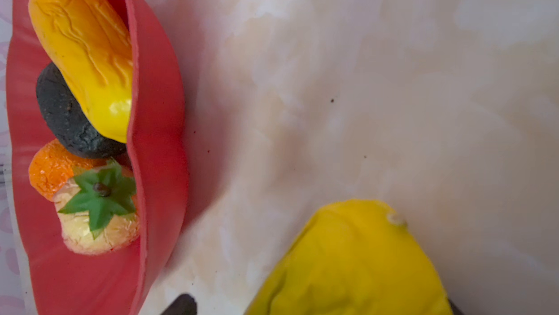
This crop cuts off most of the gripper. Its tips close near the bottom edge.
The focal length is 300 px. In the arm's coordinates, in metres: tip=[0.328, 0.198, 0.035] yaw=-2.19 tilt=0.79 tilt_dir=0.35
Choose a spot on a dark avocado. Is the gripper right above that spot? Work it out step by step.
Dark avocado: at (70, 127)
Where the gripper would land: (305, 311)
Gap right in the image ≈ -0.163 m
Gap up in the image ≈ 0.052 m
Image right, in the arm's axes = (cos(yaw), sin(yaw)) = (cos(-2.19), sin(-2.19)) = (-0.580, -0.814)
Image up, in the arm's axes = (-sin(yaw), cos(yaw)) = (0.814, -0.580)
Move = gap right · image right + gap up · image up = -0.163 · (-0.580, -0.814) + 0.052 · (0.814, -0.580) = (0.137, 0.103) m
New position = tip + move = (0.328, 0.198) + (0.137, 0.103) = (0.465, 0.301) m
Distance to move = √(0.137² + 0.103²) = 0.171 m
Lined up (within 0.02 m)? 0.171 ≥ 0.02, so no
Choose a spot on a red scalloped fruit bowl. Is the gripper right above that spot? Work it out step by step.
Red scalloped fruit bowl: at (88, 291)
Where the gripper would land: (305, 311)
Gap right in the image ≈ -0.194 m
Gap up in the image ≈ -0.057 m (measured in the arm's xy plane; from this camera angle, the point appears above the landing spot)
Image right, in the arm's axes = (cos(yaw), sin(yaw)) = (cos(-2.19), sin(-2.19)) = (-0.580, -0.814)
Image up, in the arm's axes = (-sin(yaw), cos(yaw)) = (0.814, -0.580)
Move = gap right · image right + gap up · image up = -0.194 · (-0.580, -0.814) + (-0.057) · (0.814, -0.580) = (0.066, 0.191) m
New position = tip + move = (0.328, 0.198) + (0.066, 0.191) = (0.394, 0.389) m
Distance to move = √(0.066² + 0.191²) = 0.202 m
Lined up (within 0.02 m)? 0.202 ≥ 0.02, so no
